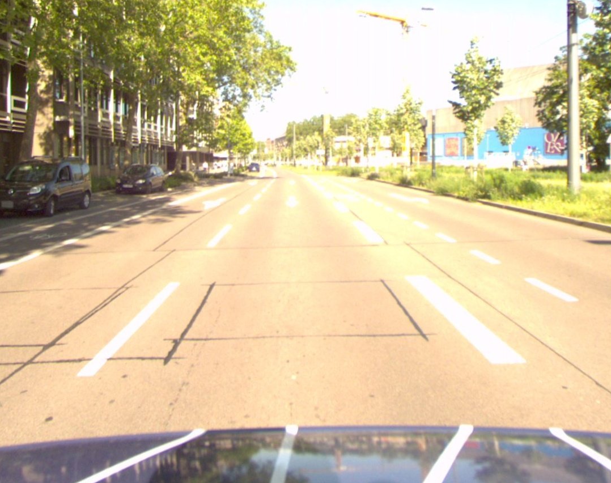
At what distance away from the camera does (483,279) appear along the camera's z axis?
7.30m

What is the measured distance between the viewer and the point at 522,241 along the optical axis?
10.3 meters

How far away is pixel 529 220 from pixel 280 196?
1256 cm

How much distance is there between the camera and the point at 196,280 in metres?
7.54

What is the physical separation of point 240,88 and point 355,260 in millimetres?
38416

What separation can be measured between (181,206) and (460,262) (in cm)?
1359

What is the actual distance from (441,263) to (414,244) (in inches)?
73.0

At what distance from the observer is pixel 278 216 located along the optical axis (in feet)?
50.0

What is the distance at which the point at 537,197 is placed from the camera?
15270 millimetres

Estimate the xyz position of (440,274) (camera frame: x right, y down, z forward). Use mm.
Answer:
(1949, 436, 7714)

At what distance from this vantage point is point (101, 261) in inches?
360

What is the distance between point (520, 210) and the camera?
47.2 feet

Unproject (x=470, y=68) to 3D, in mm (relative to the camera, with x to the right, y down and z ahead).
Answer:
(6576, -6912, 20008)

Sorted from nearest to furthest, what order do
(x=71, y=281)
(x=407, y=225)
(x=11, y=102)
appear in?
(x=71, y=281) < (x=407, y=225) < (x=11, y=102)

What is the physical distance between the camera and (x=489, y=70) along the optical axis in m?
20.5

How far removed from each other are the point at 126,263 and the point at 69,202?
909 centimetres

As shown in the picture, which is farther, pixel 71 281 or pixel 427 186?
pixel 427 186

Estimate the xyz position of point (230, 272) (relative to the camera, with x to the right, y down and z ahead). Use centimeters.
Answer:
(-117, 45, 803)

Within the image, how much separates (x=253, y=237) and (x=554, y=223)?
695 cm

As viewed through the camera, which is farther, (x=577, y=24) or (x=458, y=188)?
(x=458, y=188)

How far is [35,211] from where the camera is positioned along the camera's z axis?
14.7m

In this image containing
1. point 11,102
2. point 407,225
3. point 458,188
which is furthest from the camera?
point 11,102

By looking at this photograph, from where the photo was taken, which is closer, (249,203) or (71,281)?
(71,281)
